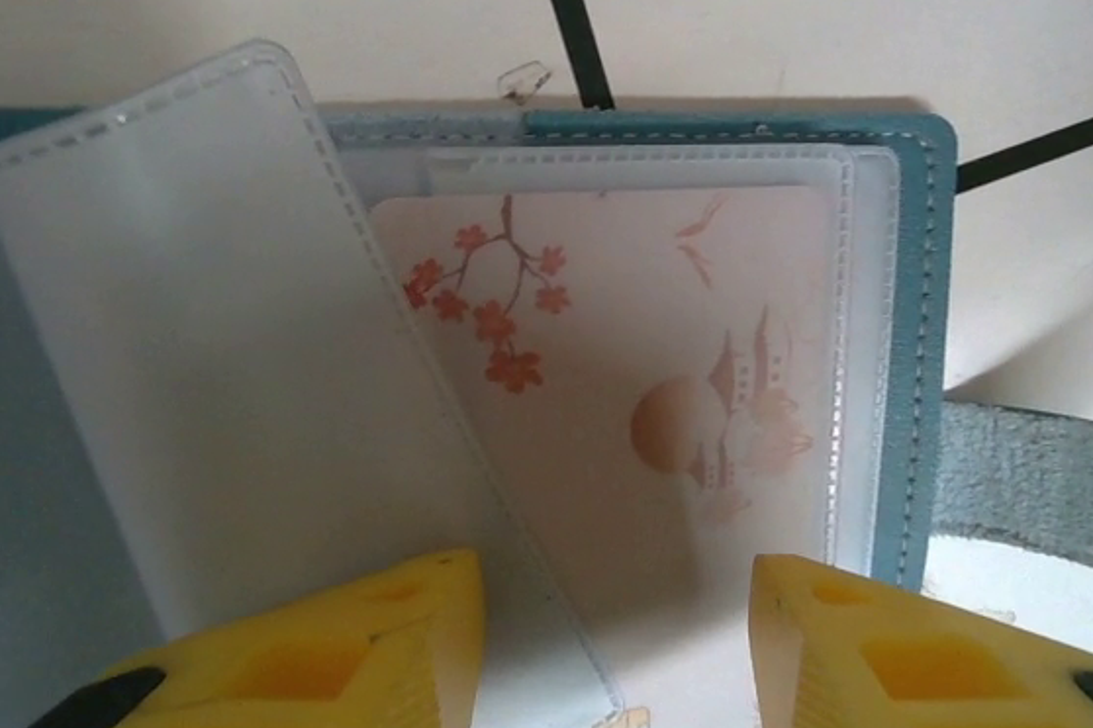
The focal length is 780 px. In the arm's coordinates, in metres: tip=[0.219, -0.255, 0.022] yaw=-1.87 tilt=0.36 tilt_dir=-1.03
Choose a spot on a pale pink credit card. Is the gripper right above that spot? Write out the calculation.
Pale pink credit card: at (647, 382)
Going straight down, the gripper lands at: (605, 569)
Offset right in the picture ≈ 0.005 m
Offset up in the picture ≈ 0.025 m
Picture right, in the arm's axes = (cos(yaw), sin(yaw)) = (cos(-1.87), sin(-1.87)) = (-0.295, -0.956)
Picture up, in the arm's axes = (-sin(yaw), cos(yaw)) = (0.956, -0.295)
Move = offset right × picture right + offset up × picture up = 0.005 × (-0.295, -0.956) + 0.025 × (0.956, -0.295) = (0.022, -0.012) m
New position = tip + move = (0.219, -0.255) + (0.022, -0.012) = (0.241, -0.267) m
Length of the move = √(0.022² + (-0.012)²) = 0.025 m
Lined up (within 0.02 m)? 0.025 ≥ 0.02, so no
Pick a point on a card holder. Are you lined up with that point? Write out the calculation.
Card holder: at (933, 323)
Going straight down, the gripper lands at: (605, 569)
Offset right in the picture ≈ 0.049 m
Offset up in the picture ≈ 0.029 m
Picture right, in the arm's axes = (cos(yaw), sin(yaw)) = (cos(-1.87), sin(-1.87)) = (-0.295, -0.956)
Picture up, in the arm's axes = (-sin(yaw), cos(yaw)) = (0.956, -0.295)
Move = offset right × picture right + offset up × picture up = 0.049 × (-0.295, -0.956) + 0.029 × (0.956, -0.295) = (0.013, -0.055) m
New position = tip + move = (0.219, -0.255) + (0.013, -0.055) = (0.232, -0.310) m
Length of the move = √(0.013² + (-0.055)²) = 0.057 m
Lined up (within 0.02 m)? 0.057 ≥ 0.02, so no
